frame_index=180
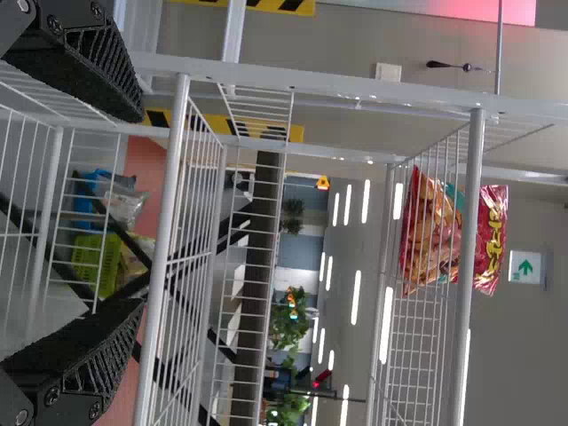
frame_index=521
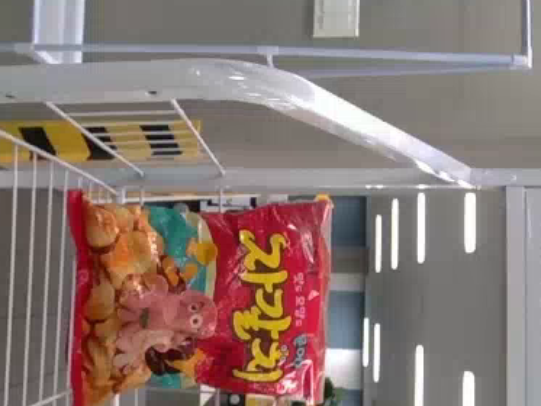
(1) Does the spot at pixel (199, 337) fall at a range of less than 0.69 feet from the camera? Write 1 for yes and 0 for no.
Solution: 0
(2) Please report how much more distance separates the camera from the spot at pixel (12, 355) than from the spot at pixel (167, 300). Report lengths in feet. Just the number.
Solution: 0.8
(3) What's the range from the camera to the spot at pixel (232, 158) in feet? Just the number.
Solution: 5.5
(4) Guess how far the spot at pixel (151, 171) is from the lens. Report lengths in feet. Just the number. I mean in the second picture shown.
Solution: 1.7
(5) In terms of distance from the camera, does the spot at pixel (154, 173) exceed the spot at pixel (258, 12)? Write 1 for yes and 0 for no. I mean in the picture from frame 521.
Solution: 0
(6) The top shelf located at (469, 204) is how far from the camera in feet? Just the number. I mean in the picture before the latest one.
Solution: 1.0
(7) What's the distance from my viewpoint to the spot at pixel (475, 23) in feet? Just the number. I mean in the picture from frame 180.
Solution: 5.4
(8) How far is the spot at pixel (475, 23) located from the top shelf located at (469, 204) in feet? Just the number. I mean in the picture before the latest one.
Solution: 5.7
